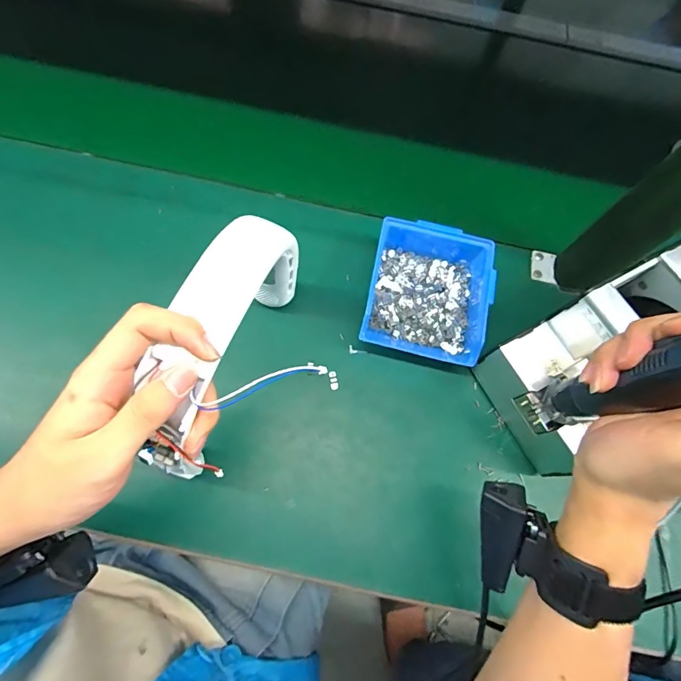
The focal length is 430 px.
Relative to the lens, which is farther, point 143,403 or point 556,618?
point 556,618

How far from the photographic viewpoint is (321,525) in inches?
16.08

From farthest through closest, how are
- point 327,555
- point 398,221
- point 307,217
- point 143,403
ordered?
point 307,217 → point 398,221 → point 327,555 → point 143,403

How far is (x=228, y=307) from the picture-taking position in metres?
0.263

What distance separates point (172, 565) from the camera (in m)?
0.541

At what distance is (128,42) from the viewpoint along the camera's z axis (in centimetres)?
147.8

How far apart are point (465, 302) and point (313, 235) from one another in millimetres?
192

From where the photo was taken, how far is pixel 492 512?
12.23 inches

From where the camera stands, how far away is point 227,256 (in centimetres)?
27.4

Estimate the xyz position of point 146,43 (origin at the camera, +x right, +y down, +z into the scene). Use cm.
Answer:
(-71.4, -109.3, 148.9)

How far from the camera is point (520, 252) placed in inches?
20.89

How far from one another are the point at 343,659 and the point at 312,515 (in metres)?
0.877

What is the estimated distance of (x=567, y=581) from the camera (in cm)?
27.1

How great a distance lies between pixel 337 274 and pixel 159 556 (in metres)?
0.406

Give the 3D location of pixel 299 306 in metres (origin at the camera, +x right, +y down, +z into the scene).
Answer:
(-0.045, -0.039, 0.475)

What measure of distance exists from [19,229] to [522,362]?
57.5cm

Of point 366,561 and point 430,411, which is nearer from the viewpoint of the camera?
point 366,561

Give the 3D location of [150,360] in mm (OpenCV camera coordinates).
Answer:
(-114, 11, 260)

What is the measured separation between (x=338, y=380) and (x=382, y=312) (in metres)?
0.088

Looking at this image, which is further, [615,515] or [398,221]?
[398,221]

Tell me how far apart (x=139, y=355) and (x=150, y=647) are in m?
0.305

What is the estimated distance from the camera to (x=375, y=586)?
1.323ft

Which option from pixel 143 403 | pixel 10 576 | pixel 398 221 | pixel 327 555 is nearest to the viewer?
pixel 143 403
